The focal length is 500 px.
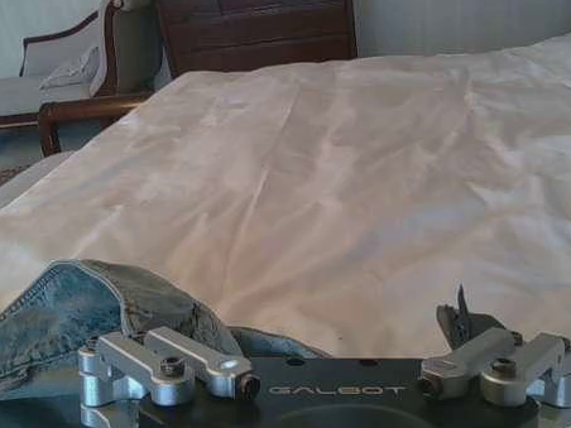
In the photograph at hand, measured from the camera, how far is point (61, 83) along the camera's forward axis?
2969 mm

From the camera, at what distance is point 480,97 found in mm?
1029

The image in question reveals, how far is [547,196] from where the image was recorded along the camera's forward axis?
1.992 ft

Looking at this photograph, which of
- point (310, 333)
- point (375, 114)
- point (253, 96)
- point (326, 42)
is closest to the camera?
point (310, 333)

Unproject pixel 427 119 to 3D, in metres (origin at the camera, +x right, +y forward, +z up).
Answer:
(0.277, 0.954, 0.186)

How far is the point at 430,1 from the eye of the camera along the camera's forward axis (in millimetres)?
3126

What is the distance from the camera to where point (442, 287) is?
0.50 m

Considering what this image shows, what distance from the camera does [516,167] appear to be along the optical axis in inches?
27.45

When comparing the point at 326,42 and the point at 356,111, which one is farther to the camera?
the point at 326,42

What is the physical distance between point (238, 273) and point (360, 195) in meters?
0.20

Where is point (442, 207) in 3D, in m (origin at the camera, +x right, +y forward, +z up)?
(0.201, 0.627, 0.008)

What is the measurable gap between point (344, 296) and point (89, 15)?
347.3 cm

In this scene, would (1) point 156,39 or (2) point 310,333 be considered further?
(1) point 156,39

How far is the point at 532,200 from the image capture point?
0.61m

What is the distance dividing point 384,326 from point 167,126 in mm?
781

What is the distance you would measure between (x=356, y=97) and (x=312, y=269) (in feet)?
2.14

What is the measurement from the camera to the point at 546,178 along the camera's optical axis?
0.64 meters
